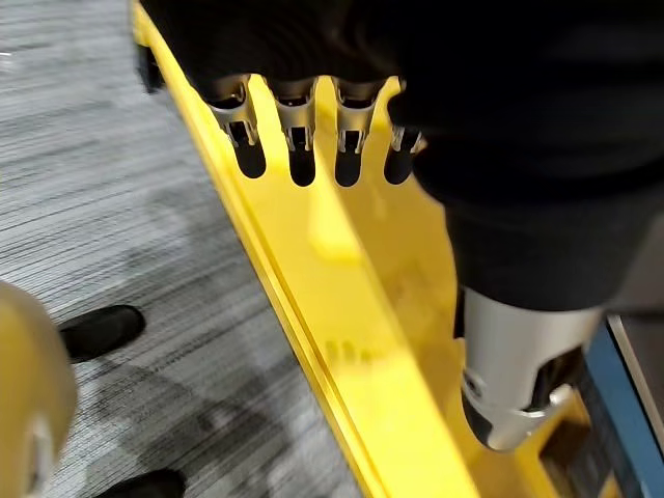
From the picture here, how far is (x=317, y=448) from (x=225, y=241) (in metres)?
0.422

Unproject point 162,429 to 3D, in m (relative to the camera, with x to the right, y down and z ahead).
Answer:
(-0.286, 0.272, 0.497)

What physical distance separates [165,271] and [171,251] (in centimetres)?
3.6

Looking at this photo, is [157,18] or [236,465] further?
[236,465]

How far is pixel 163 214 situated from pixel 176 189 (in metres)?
0.055

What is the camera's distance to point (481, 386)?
2.81 inches

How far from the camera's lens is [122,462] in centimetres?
46.9

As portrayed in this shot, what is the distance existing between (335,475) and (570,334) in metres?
0.657

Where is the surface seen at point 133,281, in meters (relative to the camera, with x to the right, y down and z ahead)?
(-0.351, 0.041, 0.526)

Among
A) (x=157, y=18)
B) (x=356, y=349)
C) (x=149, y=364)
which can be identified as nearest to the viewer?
(x=157, y=18)

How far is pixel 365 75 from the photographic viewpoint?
69 mm

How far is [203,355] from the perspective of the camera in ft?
1.772

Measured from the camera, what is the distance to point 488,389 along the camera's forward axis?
0.233 ft

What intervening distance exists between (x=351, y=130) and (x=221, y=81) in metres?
0.065

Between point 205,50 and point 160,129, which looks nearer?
point 205,50

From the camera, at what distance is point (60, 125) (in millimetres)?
541

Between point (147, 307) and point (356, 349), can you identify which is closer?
point (356, 349)

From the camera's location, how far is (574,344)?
0.057 metres

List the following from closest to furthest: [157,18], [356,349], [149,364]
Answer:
1. [157,18]
2. [356,349]
3. [149,364]

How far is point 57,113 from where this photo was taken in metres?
0.544

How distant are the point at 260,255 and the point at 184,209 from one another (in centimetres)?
31.8

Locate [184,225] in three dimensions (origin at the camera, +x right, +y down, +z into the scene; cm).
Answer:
(-29.0, -5.7, 57.4)

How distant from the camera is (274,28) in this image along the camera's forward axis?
0.062 m
